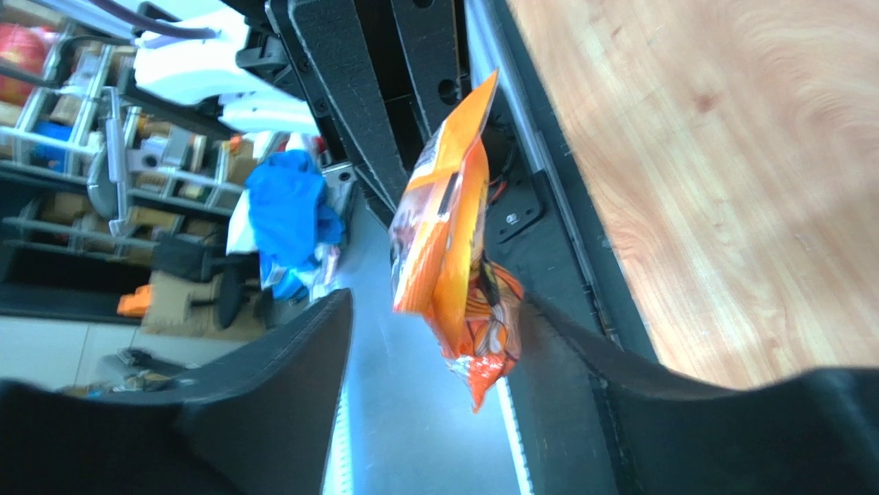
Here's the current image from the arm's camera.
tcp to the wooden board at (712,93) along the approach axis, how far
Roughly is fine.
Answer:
23cm in the pointing direction.
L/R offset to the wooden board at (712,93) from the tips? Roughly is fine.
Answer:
Approximately 22cm right.
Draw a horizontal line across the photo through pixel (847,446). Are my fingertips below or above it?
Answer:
The fingertips appear above pixel (847,446) in the photo.
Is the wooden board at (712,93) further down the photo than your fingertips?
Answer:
No.
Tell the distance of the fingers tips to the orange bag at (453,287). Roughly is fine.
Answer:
4cm from the fingertips.
